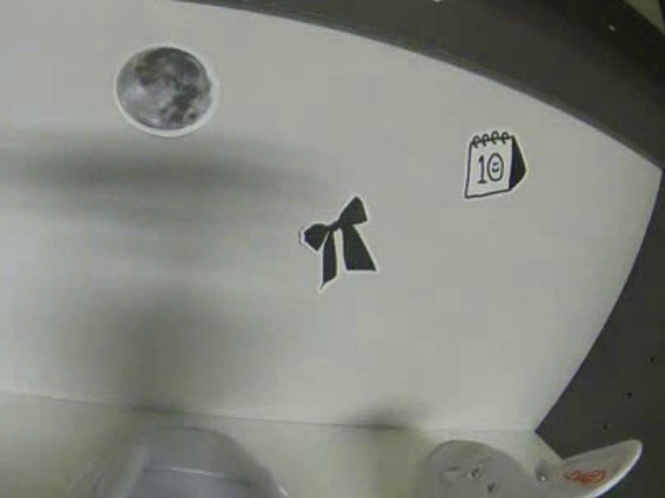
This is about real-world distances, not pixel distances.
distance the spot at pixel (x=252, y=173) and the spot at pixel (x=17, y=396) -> 0.244 meters
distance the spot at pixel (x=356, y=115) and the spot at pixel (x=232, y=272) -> 0.138 meters
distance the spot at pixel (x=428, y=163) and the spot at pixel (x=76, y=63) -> 0.224 meters
